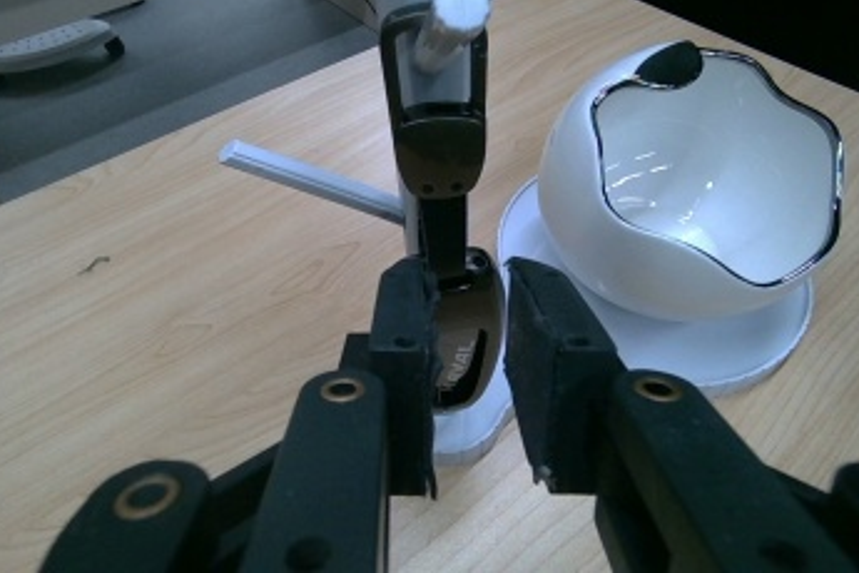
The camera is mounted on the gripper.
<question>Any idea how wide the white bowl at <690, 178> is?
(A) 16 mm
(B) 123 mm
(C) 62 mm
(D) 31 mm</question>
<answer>(B) 123 mm</answer>
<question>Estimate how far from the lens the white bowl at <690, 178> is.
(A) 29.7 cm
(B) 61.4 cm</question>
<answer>(A) 29.7 cm</answer>
